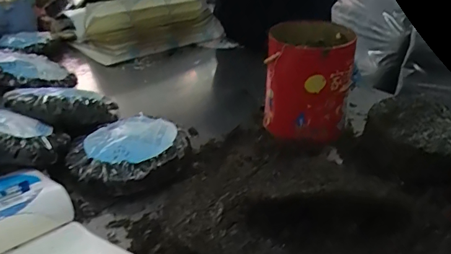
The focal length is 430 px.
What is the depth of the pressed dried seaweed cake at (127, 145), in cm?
72.1
